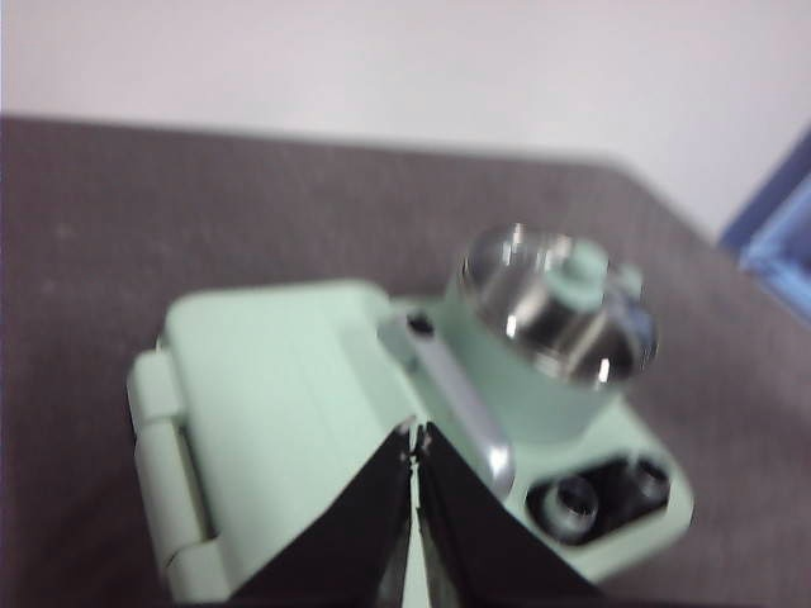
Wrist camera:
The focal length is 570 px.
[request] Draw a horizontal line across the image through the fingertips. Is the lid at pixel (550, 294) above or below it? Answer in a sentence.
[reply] In the image, the lid at pixel (550, 294) is above the fingertips.
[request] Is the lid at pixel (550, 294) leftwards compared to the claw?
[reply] no
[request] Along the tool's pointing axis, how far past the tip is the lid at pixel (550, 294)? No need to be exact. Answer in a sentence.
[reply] In the gripper's forward direction, the gap from the tips to the lid at pixel (550, 294) measures 0.30 metres.
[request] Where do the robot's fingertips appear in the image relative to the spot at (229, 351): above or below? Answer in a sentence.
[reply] The robot's fingertips appear below the spot at (229, 351) in the image.
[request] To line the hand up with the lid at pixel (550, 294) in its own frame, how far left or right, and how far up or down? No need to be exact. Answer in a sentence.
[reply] To line the gripper up with the lid at pixel (550, 294) in its own frame, it should move 0.10 metres to the right and 0.07 metres down.
